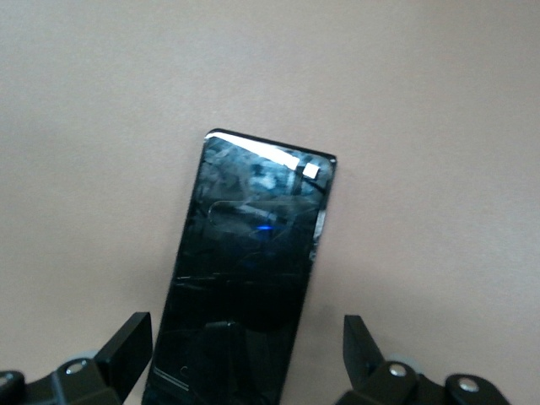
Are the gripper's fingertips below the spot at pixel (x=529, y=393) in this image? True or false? False
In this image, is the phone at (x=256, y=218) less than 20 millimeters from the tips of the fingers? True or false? False
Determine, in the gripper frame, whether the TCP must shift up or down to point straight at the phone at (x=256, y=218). Up
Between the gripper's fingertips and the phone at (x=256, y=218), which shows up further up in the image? The phone at (x=256, y=218)
